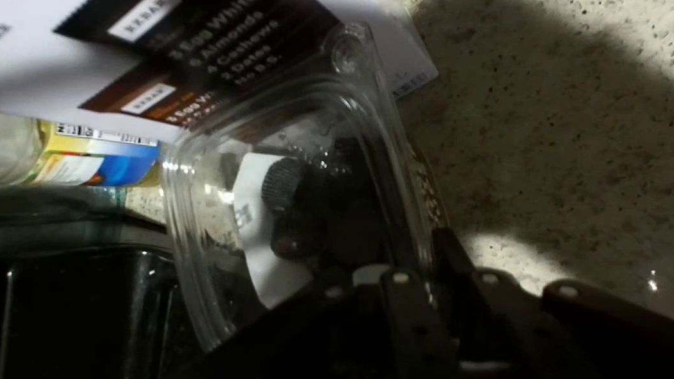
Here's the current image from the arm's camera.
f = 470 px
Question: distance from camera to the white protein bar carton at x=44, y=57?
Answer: 13.2 centimetres

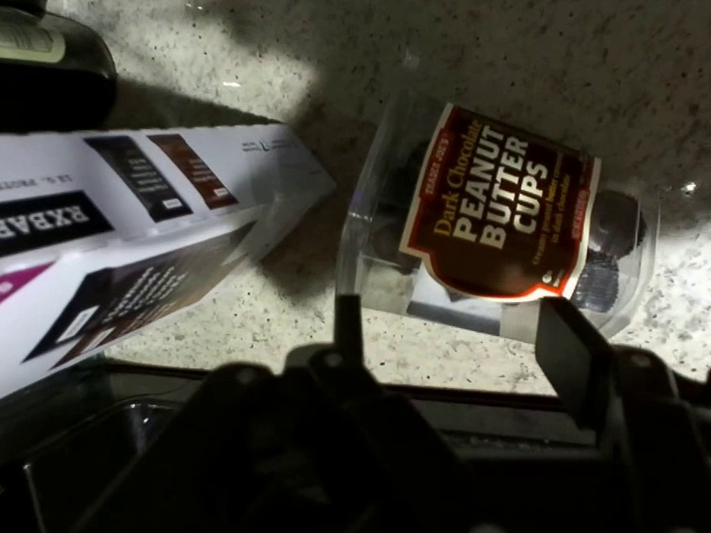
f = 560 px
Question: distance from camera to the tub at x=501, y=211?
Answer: 24.4 centimetres

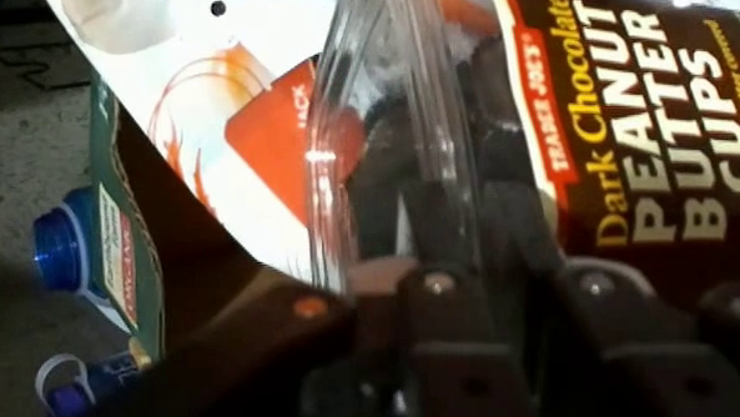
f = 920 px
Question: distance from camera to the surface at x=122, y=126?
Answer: 48.1 centimetres

